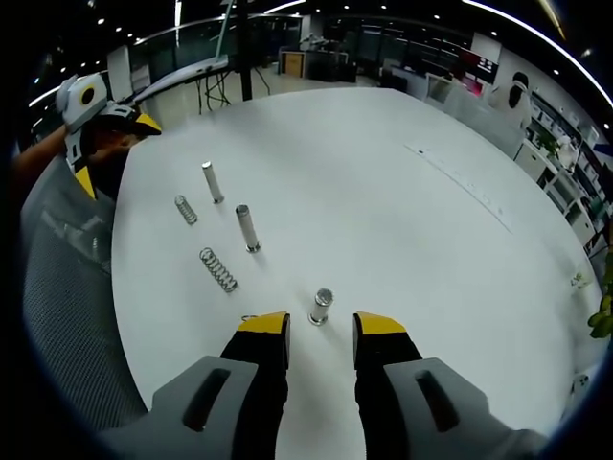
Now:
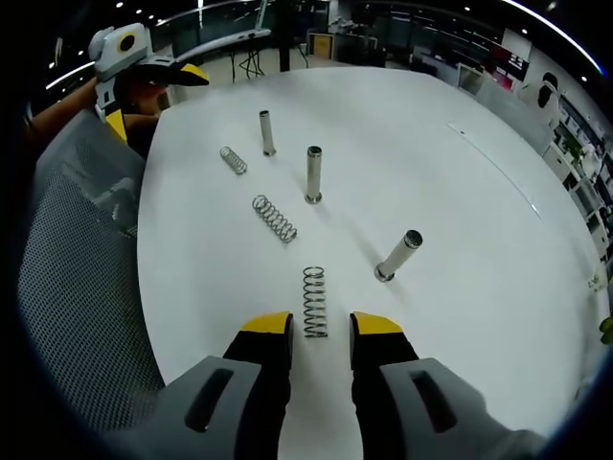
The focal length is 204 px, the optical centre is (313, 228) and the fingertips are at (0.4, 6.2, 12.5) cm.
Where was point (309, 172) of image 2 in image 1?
[242, 228]
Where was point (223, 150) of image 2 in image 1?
[178, 199]
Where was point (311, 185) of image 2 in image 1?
[248, 238]
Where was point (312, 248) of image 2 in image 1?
[251, 297]
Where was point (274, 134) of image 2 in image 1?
[220, 183]
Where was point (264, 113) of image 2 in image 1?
[208, 167]
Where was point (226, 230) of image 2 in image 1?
[180, 279]
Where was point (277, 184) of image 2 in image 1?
[222, 233]
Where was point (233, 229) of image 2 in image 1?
[185, 278]
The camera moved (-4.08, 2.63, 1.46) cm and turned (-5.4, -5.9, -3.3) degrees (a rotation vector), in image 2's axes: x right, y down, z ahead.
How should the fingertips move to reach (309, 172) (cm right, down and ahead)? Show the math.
Match in image 1: (242, 228)
Lens distortion: small
Without the rotation = (242, 228) rotated by (5.4, 5.9, 3.3) degrees = (265, 206)
Disparity in x = 265 - 309 = -44 px
Pixels from centre = 265 - 313 = -48 px
Depth = (focal length · move right - pixels from centre · move ahead) / disparity = (204 · (-4.08) - (-48) · 1.46) / (-44) = (-832.32 - (-70.08)) / (-44) = -762.24 / (-44) = 17.3 cm
Right of the camera ≈ -0.3 cm
Down from the camera ≈ -4.9 cm
Offset = (right, down, depth) - fingertips = (-0.3, -4.9, 17.3) - (0.4, 6.2, 12.5) = (-0.7, -11.1, 4.8) cm
Between the fingers? no
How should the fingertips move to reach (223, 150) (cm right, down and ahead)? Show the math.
Match in image 1: (178, 199)
Lens distortion: too large to triangulate
Depth ≈ 23.4 cm
Right of the camera ≈ -11.8 cm
Down from the camera ≈ -10.1 cm
Offset = (right, down, depth) - fingertips = (-11.8, -10.1, 23.4) - (0.4, 6.2, 12.5) = (-12.2, -16.3, 10.9) cm
Between the fingers? no
